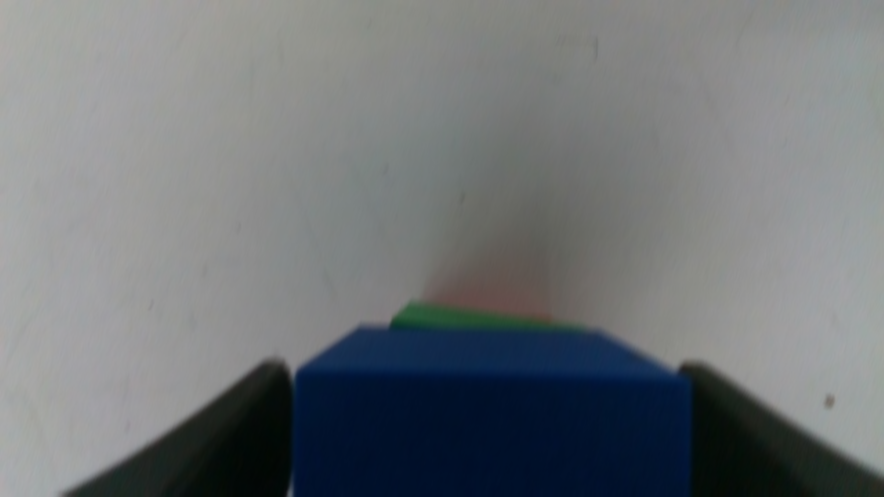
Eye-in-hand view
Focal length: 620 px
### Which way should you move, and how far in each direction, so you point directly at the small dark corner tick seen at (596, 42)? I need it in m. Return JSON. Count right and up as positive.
{"right_m": 0.052, "up_m": 0.061}

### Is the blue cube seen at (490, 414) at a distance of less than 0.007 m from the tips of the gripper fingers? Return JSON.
{"value": false}

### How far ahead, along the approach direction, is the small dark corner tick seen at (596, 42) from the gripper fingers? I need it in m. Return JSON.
{"value_m": 0.153}

